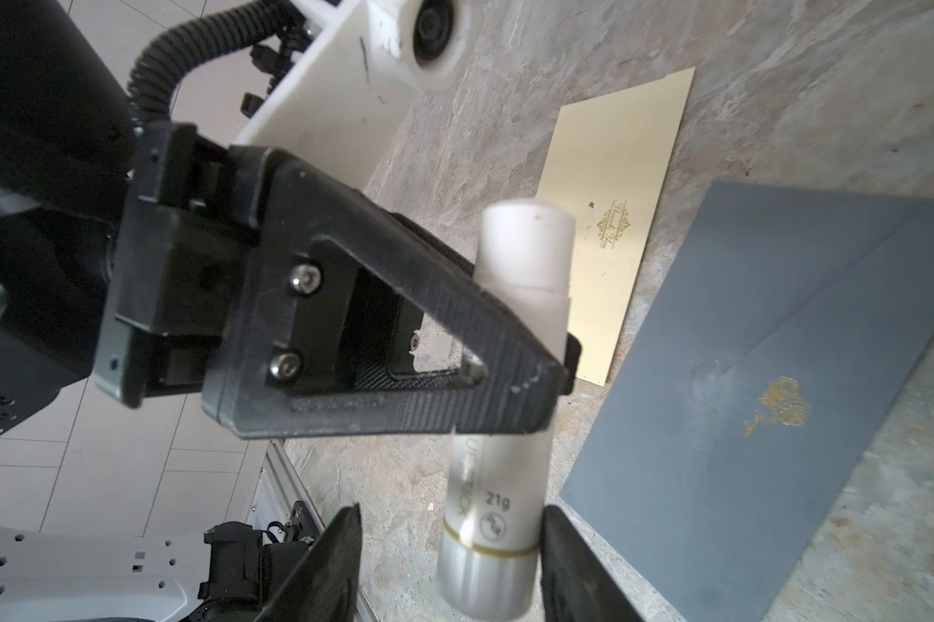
If a cloth is pulled across the picture starting from the right edge, which gets covered first: the cream letter at x=612, y=189 or the grey envelope at x=761, y=418? The grey envelope
Does a push to the right in the image carry the grey envelope at x=761, y=418 toward or away from the white glue stick at x=489, y=532? Away from
First claim: the grey envelope at x=761, y=418 is not nearer the camera than the cream letter at x=612, y=189. Second claim: the cream letter at x=612, y=189 is not nearer the camera than the grey envelope at x=761, y=418. Which is mistaken, the second claim or the first claim? The first claim
